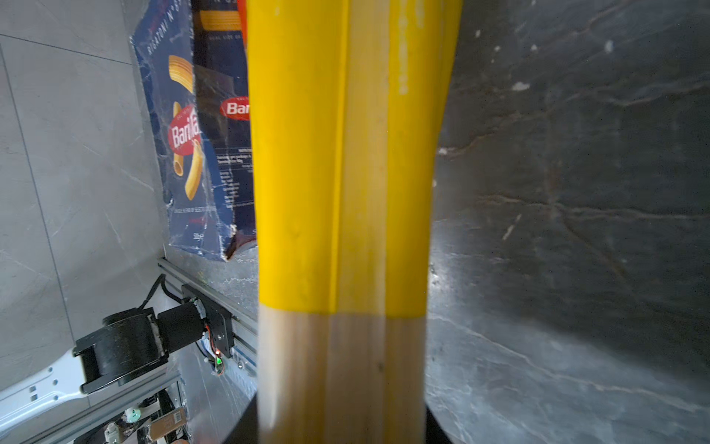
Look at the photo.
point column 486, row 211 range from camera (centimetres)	12.6
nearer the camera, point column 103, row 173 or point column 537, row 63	point column 537, row 63
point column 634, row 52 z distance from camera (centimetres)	8.8
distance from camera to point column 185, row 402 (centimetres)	67.6
